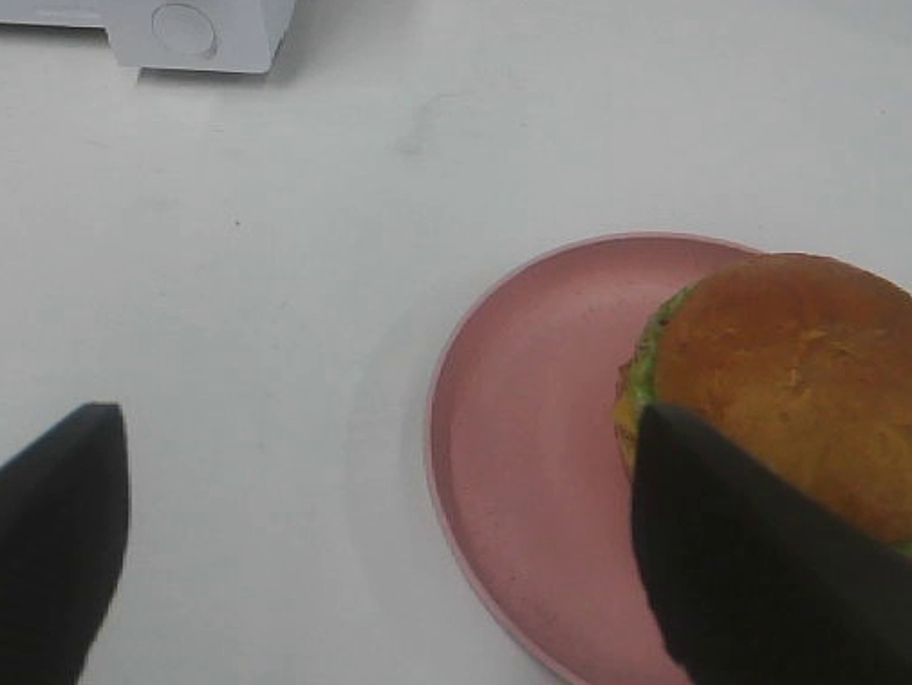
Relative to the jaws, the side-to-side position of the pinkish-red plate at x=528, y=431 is 6.3 centimetres to the right.
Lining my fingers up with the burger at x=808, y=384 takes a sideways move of 13.1 centimetres to the right.
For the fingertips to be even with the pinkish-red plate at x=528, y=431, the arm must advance 21.4 centimetres.
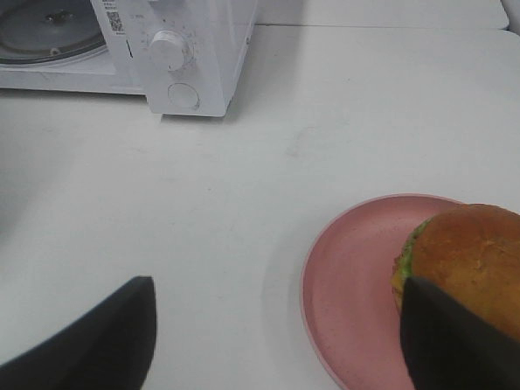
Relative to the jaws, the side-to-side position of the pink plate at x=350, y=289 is 6.3 centimetres to the right.
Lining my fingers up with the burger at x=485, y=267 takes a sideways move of 13.1 centimetres to the right.
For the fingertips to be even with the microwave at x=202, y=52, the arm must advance 38.2 centimetres.
